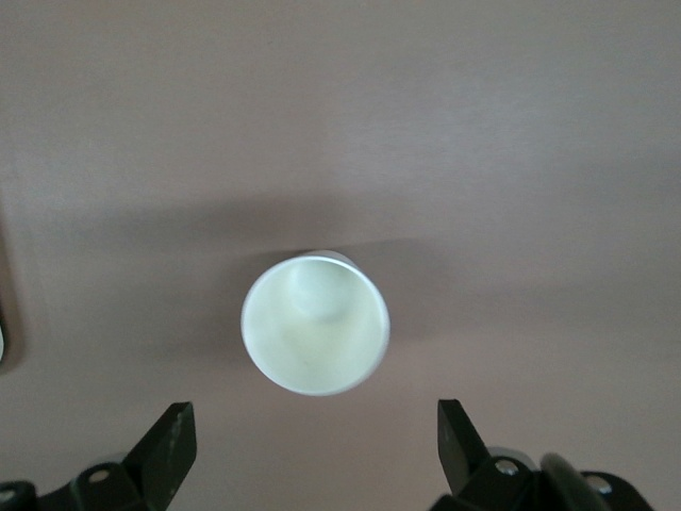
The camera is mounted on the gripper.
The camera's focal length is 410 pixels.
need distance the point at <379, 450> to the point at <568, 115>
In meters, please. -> about 0.28 m
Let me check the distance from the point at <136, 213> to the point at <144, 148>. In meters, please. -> about 0.05 m
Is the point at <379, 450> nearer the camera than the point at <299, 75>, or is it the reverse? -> the point at <299, 75>
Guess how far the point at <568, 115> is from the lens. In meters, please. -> about 0.28 m
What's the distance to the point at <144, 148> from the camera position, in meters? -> about 0.28 m
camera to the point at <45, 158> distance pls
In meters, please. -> about 0.29 m
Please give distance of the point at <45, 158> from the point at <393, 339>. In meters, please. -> about 0.28 m
